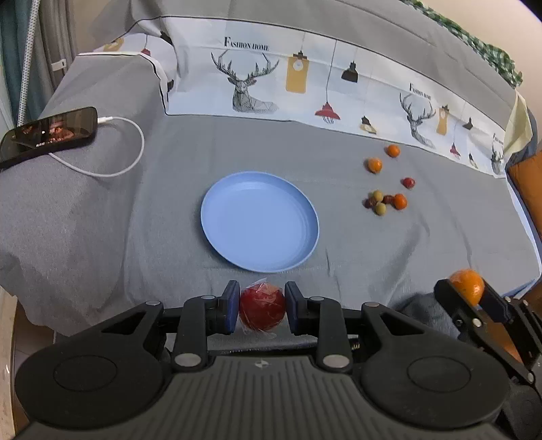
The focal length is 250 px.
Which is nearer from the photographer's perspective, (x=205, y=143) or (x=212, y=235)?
(x=212, y=235)

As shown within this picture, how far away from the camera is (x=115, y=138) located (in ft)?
0.976

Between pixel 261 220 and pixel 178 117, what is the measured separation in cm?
34.8

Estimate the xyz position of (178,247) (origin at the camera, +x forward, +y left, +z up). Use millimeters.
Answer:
(377, 133, -33)

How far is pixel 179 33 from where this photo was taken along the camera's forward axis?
482 mm

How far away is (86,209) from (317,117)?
62.1 centimetres

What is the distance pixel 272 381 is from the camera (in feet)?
0.173

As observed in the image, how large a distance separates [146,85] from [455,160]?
3.437ft

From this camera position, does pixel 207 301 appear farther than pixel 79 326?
No

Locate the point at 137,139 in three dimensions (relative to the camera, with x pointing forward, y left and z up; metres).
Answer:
(0.340, 0.196, 0.135)

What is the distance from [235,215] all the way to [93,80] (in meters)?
0.367

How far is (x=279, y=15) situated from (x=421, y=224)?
2.161 ft

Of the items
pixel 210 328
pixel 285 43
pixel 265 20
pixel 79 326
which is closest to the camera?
pixel 210 328

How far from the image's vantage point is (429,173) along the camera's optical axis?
64.4 cm

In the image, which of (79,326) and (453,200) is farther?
(453,200)

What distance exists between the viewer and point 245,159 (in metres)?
0.512

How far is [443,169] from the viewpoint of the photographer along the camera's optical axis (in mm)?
686

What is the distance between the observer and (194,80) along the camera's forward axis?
574 millimetres

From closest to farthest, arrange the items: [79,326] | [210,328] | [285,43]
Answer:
1. [210,328]
2. [79,326]
3. [285,43]

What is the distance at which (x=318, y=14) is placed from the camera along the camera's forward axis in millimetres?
507

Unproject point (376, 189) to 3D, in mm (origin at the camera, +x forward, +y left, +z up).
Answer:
(550, -267, 88)

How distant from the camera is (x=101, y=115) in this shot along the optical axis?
28.6 centimetres

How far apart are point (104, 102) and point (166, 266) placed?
280 millimetres
